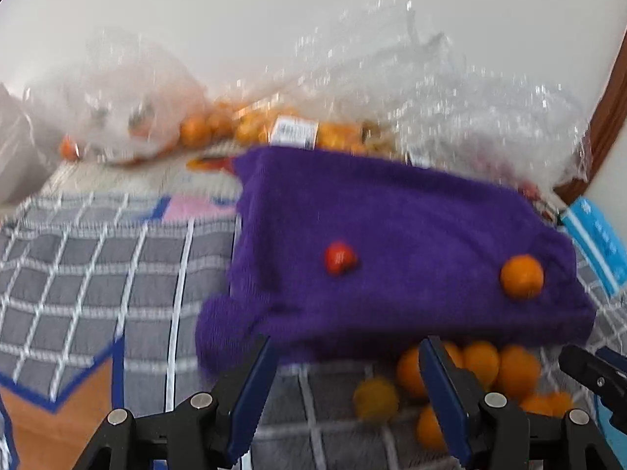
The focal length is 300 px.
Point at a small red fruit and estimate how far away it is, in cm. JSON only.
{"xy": [341, 258], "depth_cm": 21.4}
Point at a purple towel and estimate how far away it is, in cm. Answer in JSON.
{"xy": [433, 239], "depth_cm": 29.0}
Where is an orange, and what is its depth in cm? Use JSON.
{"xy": [521, 274], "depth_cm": 24.0}
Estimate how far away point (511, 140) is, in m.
0.326
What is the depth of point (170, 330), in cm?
16.5
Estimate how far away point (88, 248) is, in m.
0.182
